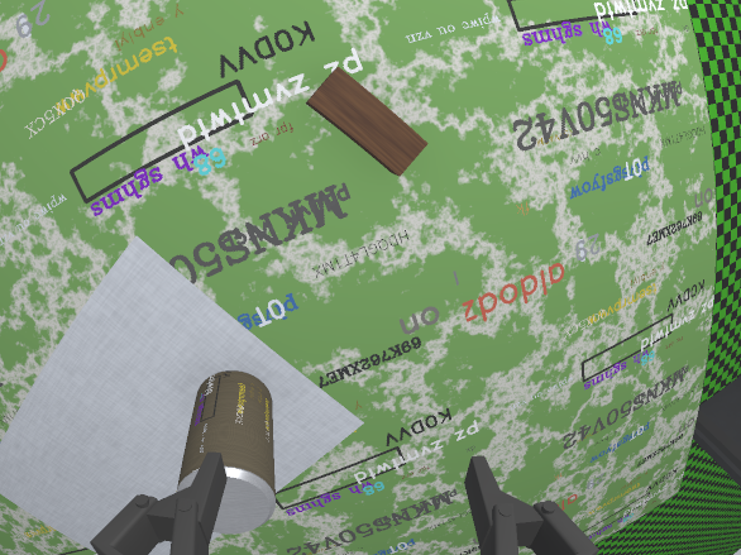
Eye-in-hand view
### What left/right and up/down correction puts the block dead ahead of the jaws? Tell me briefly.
Move 1.2 centimeters to the right and 10.4 centimeters up.

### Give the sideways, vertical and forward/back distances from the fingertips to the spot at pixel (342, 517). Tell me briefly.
Approximately 0.6 centimeters to the left, 29.0 centimeters down and 19.3 centimeters forward.

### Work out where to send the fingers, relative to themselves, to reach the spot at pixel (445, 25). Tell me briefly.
The fingertips need to go 6.9 centimeters to the right, 17.9 centimeters up and 23.0 centimeters forward.

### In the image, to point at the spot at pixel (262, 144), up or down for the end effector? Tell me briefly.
Direction: up.

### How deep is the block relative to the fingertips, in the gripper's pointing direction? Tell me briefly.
Still 19.3 centimeters.

